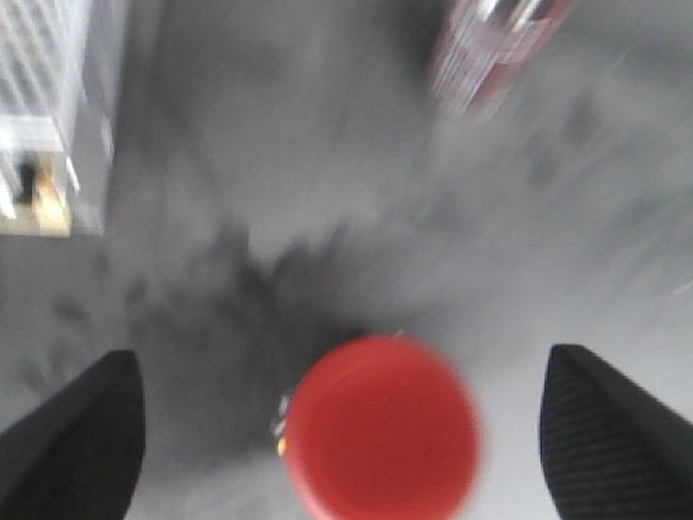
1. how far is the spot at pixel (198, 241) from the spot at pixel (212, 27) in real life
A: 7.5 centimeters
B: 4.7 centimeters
A
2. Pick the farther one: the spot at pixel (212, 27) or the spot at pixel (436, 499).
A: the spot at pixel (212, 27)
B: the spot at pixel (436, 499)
A
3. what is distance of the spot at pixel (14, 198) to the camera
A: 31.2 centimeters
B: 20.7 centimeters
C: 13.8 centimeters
B
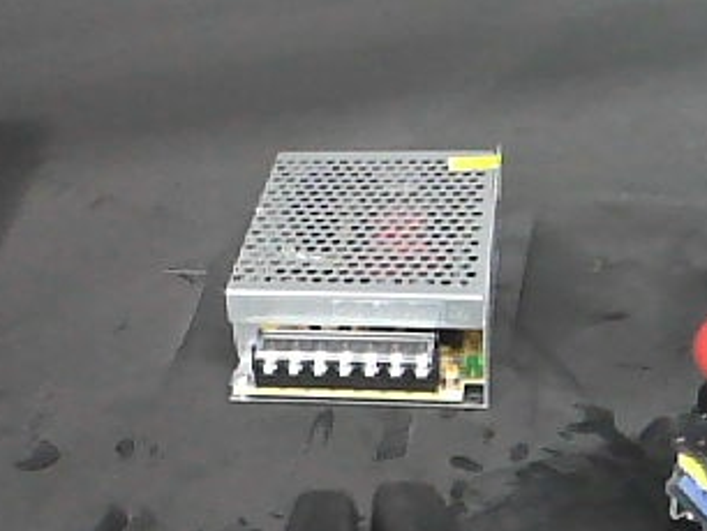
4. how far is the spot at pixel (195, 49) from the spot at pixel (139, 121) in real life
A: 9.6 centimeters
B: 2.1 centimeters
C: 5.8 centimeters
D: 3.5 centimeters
A
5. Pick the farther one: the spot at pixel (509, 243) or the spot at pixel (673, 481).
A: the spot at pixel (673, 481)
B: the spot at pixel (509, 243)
B
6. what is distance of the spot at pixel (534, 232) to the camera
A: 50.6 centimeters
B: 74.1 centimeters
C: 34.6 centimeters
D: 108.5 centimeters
A
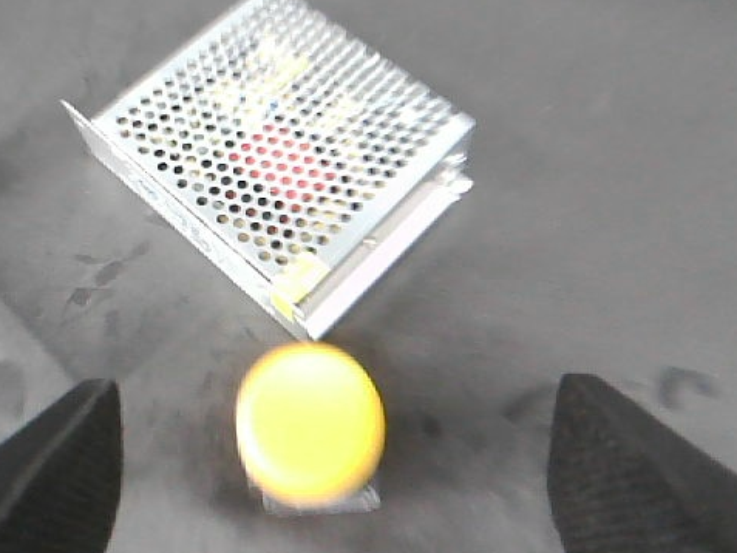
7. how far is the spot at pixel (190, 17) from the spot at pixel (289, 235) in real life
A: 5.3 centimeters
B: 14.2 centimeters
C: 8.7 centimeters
B
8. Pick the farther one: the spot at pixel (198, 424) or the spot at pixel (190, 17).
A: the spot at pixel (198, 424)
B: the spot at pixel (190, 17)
B
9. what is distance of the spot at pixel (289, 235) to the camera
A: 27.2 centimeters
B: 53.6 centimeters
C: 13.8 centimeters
A
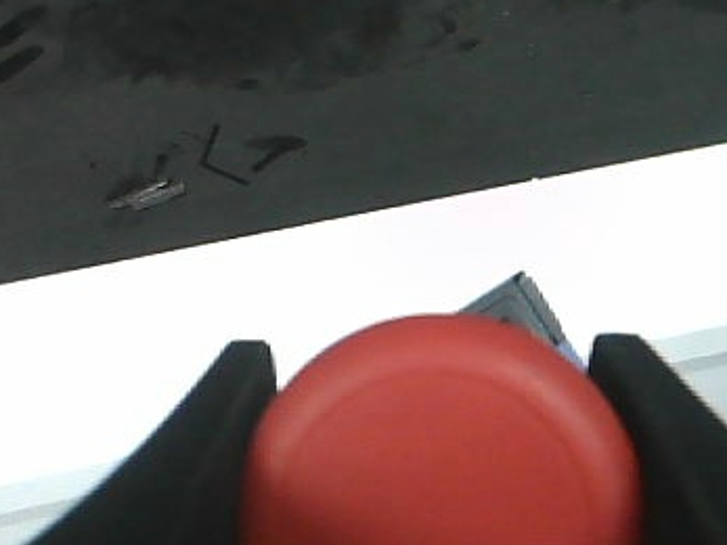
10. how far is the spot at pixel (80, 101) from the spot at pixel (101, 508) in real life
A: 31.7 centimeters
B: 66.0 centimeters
A
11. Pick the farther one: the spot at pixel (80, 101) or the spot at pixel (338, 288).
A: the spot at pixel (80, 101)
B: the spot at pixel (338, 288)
A
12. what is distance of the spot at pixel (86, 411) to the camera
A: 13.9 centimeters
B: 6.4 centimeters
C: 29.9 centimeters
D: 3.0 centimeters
C
